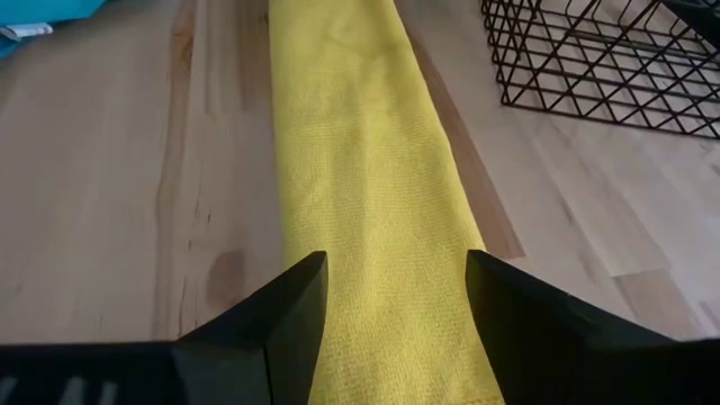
What depth does the camera see the spot at (475, 303) at?
(1) 68 millimeters (2) 98 millimeters
(2) 98 millimeters
Depth of the spot at (354, 254) from the viewer?
(1) 77 millimeters (2) 169 millimeters
(2) 169 millimeters
From the viewpoint of this shot, is the spot at (549, 143) under 100 millimeters away?
(1) Yes (2) No
(2) No
What depth would a depth sensor at the camera report for the spot at (347, 239)?
(1) 704 millimeters (2) 86 millimeters (3) 173 millimeters (4) 349 millimeters
(3) 173 millimeters
